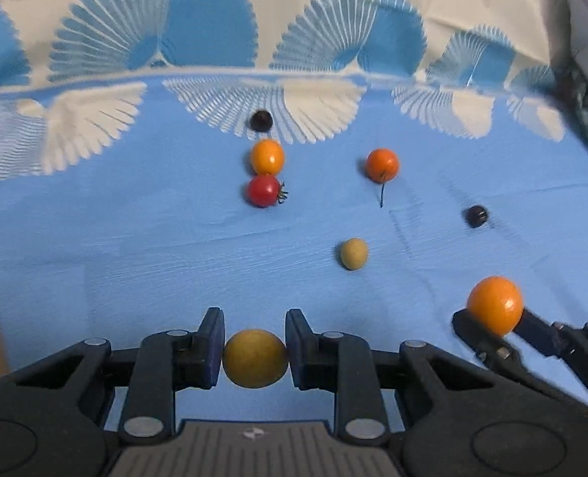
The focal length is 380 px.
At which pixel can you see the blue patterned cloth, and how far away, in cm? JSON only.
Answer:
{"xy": [114, 233], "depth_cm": 31.0}

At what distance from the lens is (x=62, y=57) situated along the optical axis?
1.140 ft

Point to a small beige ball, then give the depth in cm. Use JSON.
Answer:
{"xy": [353, 253], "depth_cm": 34.7}

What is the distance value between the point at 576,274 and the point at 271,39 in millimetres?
546

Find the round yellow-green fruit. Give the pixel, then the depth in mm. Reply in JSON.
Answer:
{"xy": [255, 359], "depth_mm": 128}

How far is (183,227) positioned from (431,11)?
51.9cm

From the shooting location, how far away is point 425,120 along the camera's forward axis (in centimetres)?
52.7

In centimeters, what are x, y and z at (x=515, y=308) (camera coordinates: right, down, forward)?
(14.2, 4.5, 20.7)

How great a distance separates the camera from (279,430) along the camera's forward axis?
6.1 centimetres

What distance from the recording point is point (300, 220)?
0.370 meters

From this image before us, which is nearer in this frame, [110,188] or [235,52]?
[110,188]

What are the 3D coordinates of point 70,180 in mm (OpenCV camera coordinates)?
(-222, -58, 325)

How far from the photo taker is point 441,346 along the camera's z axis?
12.93 inches

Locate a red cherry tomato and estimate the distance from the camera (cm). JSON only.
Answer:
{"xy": [263, 190], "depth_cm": 35.5}

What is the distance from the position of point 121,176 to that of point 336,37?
1.195 feet

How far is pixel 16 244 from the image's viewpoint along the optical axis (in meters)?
0.276

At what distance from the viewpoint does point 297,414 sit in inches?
10.52

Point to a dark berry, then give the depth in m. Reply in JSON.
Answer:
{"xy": [476, 216], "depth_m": 0.422}

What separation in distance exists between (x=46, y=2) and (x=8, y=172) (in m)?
0.201

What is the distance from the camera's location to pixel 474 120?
572 millimetres

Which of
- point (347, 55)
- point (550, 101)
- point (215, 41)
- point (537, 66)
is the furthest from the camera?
point (550, 101)
